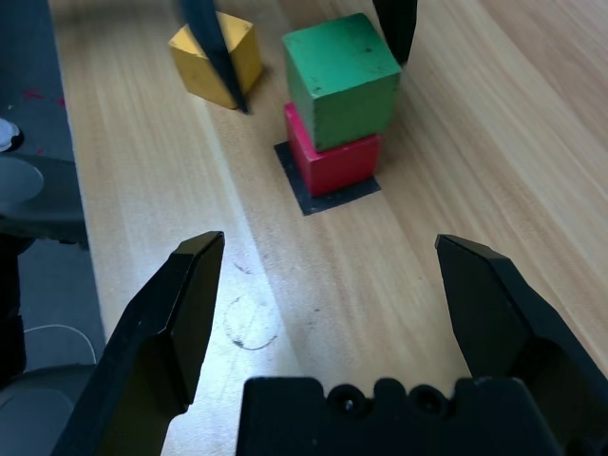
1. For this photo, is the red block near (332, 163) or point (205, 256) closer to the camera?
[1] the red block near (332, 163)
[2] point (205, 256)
[2]
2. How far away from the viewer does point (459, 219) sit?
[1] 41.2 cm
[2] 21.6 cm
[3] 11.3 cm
[2]
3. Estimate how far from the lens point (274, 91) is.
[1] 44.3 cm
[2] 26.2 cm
[2]
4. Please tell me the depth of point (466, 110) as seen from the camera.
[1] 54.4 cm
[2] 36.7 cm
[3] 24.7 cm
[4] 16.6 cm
[3]
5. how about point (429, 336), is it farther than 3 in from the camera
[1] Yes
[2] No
[1]
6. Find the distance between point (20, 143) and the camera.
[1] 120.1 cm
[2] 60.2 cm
[1]
